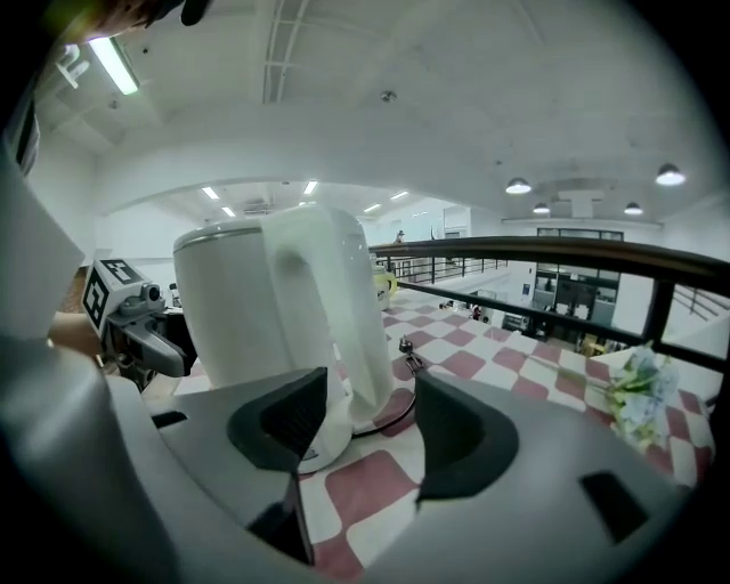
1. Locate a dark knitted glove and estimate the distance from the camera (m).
Not in view.
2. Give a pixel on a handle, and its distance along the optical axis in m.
(332,307), 0.10 meters
